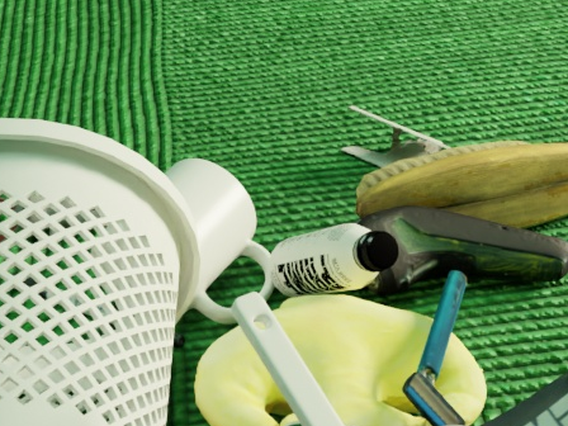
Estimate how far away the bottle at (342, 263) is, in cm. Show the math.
Endpoints: (271, 267), (399, 251)
Real size ≈ 8.1 cm
Size in pixels = √((399 − 271)² + (267 − 251)²) = 129 px
Focal length ≈ 1160 px
Distance from the camera = focal length × real size / size in pixels = 1160 × 8.1 / 129 = 72.8 cm
